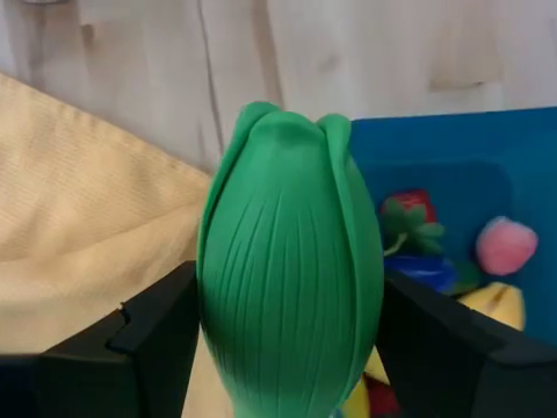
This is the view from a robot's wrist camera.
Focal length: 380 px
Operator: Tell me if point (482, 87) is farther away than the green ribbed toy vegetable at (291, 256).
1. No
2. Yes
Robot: 2
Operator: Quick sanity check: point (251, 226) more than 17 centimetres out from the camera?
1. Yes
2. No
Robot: 2
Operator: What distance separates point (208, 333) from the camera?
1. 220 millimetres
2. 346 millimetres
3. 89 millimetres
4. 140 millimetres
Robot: 3
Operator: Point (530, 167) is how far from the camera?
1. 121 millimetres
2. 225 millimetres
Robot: 2
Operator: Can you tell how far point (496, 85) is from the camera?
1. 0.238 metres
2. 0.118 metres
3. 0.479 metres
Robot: 1
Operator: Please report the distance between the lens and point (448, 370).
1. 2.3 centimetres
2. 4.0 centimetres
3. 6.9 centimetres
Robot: 3
